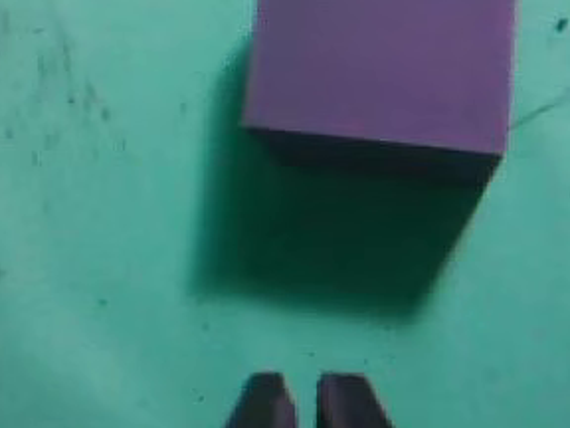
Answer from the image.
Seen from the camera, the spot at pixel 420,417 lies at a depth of 9.8 inches.
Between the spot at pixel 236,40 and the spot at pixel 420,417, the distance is 4.4 inches.
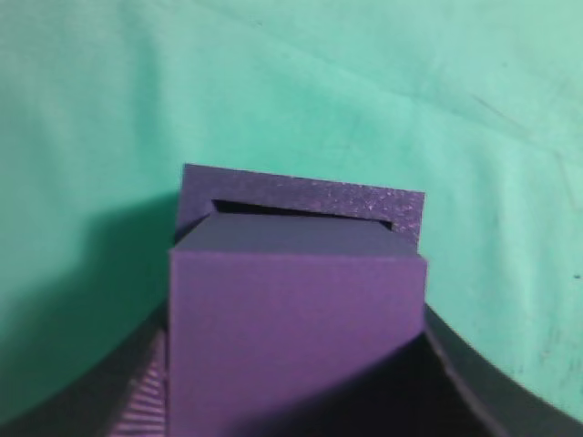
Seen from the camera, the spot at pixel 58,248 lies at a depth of 9.7 inches.
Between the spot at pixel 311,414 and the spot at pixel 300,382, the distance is 0.3 inches.
